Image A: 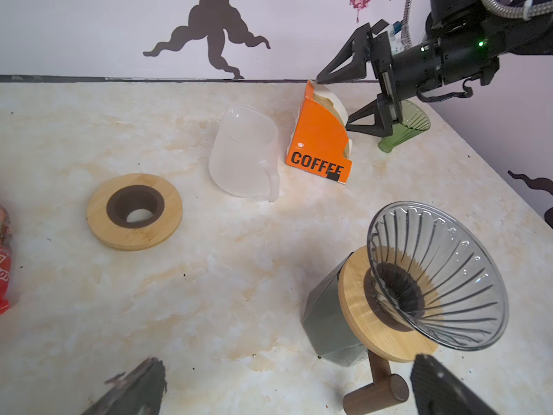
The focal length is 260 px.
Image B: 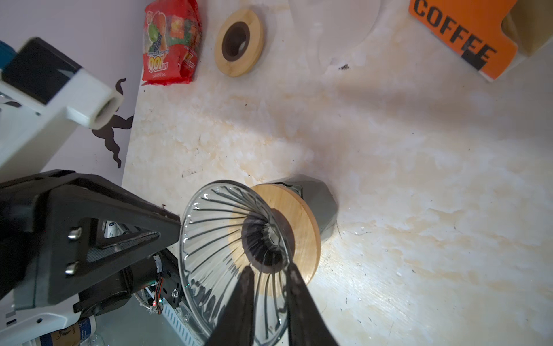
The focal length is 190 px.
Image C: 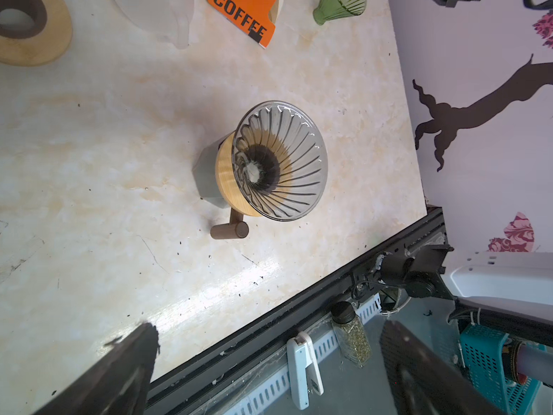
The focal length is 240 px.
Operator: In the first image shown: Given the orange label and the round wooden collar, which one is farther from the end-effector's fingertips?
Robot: orange label
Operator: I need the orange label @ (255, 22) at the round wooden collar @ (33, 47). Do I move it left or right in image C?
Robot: left
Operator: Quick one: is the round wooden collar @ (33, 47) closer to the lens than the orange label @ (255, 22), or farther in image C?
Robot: closer
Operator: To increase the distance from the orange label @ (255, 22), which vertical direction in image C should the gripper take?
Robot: down
